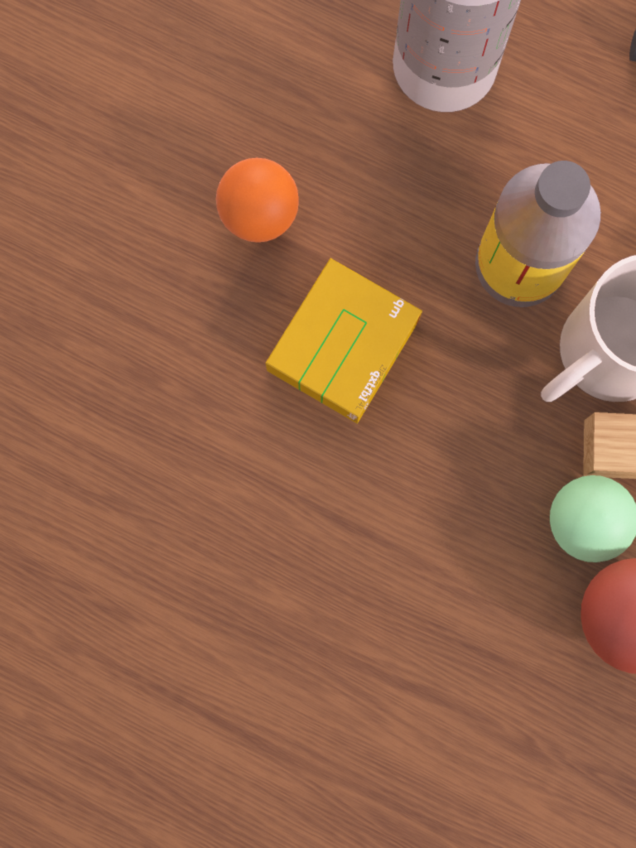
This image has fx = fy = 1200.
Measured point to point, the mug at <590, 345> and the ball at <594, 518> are 11 centimetres apart.
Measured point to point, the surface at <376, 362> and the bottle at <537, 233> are 15 centimetres apart.
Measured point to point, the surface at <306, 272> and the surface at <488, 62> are 19 centimetres apart.
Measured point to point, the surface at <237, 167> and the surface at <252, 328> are 11 centimetres apart.
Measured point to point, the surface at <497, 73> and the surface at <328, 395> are 27 centimetres apart.
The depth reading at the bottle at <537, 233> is 72 centimetres.
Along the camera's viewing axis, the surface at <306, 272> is 84 centimetres out.
